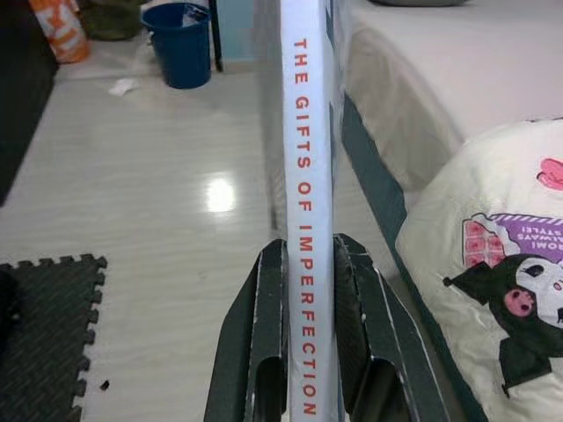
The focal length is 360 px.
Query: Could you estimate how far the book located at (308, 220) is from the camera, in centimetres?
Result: ~8.8 centimetres
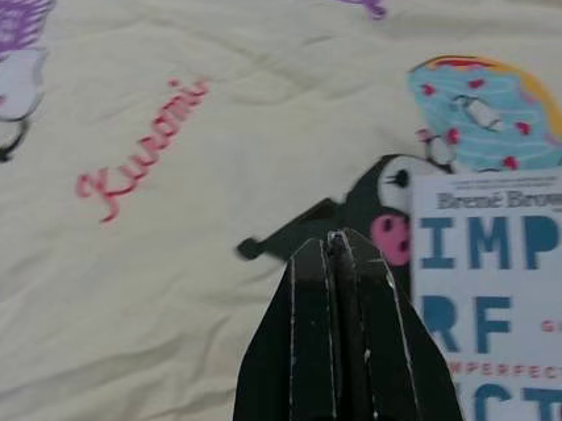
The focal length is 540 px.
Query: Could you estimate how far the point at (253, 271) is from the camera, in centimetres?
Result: ~37.7 centimetres
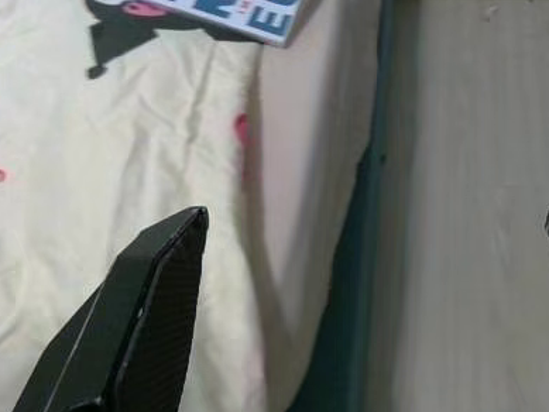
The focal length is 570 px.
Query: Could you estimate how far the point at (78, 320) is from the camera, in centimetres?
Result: ~8.2 centimetres
